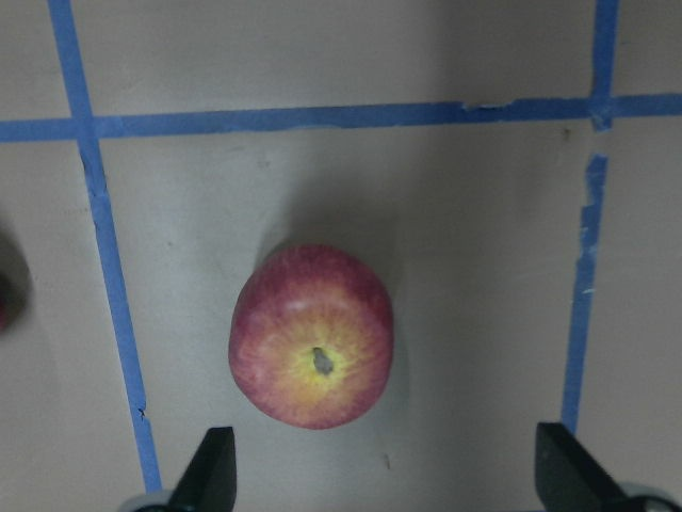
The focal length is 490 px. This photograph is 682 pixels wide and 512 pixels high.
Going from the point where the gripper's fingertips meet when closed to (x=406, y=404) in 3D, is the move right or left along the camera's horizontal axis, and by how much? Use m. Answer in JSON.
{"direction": "right", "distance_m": 0.022}

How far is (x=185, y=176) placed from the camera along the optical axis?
0.770 ft

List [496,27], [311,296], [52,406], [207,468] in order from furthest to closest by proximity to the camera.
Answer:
1. [52,406]
2. [496,27]
3. [311,296]
4. [207,468]

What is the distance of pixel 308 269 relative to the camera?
20.2 cm

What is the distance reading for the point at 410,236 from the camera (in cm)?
24.4

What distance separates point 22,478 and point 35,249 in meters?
0.147

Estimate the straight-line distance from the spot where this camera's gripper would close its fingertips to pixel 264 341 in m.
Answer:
0.059

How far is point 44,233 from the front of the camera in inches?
9.58

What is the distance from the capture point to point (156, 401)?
27.4 centimetres

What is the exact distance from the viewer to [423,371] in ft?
0.879

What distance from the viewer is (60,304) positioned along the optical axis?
0.255 metres

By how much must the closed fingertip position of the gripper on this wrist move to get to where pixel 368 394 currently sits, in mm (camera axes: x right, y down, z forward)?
(-2, -1, 43)

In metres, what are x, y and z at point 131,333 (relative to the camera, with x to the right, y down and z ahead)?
(-0.112, 0.040, 0.261)

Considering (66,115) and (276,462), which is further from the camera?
(276,462)

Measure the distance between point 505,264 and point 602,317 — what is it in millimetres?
62

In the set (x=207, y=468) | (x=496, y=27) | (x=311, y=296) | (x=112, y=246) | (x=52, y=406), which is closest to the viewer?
(x=207, y=468)

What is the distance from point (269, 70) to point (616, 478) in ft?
0.977

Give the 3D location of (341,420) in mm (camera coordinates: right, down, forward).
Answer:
(-1, 68, 207)

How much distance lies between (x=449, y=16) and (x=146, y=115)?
0.142 meters

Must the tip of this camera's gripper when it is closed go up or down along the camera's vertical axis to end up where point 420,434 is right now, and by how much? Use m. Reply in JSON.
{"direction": "down", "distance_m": 0.043}

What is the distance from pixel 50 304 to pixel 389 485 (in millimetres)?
214

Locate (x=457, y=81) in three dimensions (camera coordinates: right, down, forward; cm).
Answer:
(5.1, -7.9, 22.1)

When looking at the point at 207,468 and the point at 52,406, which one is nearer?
the point at 207,468

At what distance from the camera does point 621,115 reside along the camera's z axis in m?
0.226

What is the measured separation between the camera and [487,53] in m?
0.218

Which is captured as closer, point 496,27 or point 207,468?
point 207,468

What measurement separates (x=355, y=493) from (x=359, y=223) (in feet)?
0.543
